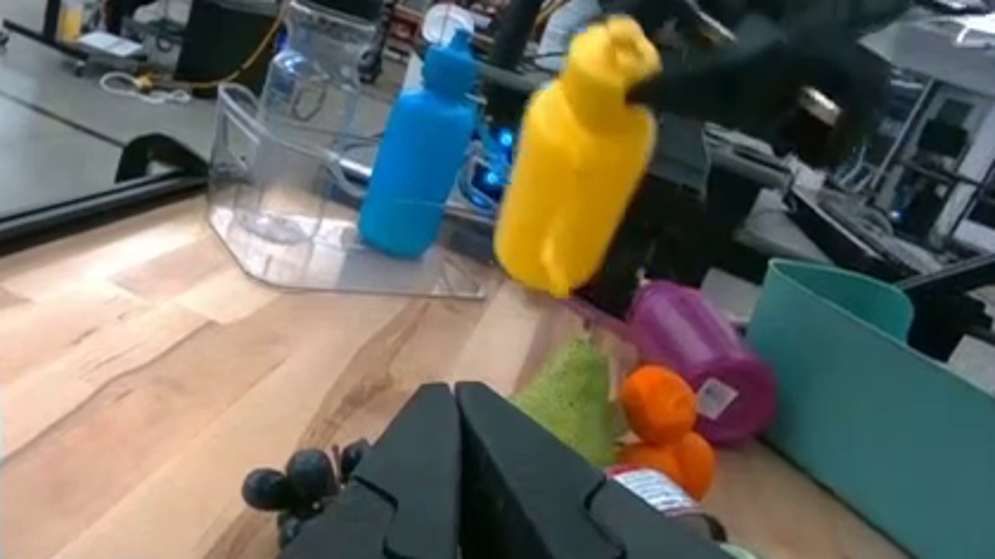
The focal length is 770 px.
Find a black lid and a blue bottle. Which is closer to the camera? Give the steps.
Black lid: pixel (356, 1), depth ~ 56.4 cm
Blue bottle: pixel (429, 131), depth ~ 62.3 cm
Depths: 56.4 < 62.3
Answer: black lid
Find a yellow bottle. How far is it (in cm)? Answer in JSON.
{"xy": [586, 136], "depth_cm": 38.4}
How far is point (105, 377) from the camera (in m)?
0.383
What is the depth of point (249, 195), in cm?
56.3
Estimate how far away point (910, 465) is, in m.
0.486
